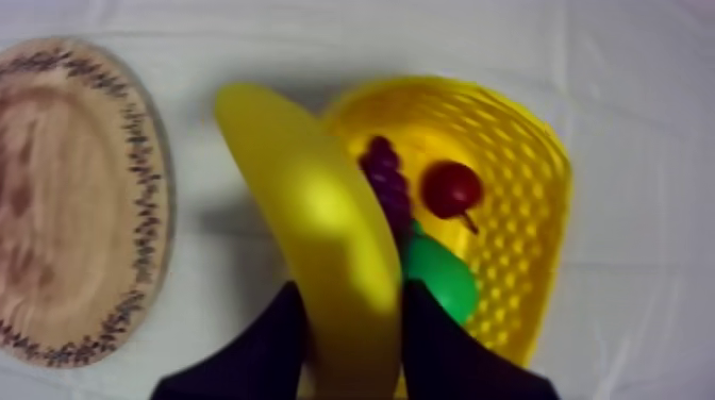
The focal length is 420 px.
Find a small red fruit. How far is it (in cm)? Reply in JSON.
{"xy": [451, 188], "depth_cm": 31.1}
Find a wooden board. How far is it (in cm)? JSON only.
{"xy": [73, 192], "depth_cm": 28.7}
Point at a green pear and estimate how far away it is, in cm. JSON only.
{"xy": [438, 276], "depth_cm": 29.6}
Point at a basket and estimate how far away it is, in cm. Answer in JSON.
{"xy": [520, 160], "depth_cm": 30.0}
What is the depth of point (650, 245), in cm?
39.7
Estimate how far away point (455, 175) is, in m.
0.312
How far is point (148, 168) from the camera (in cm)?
29.1
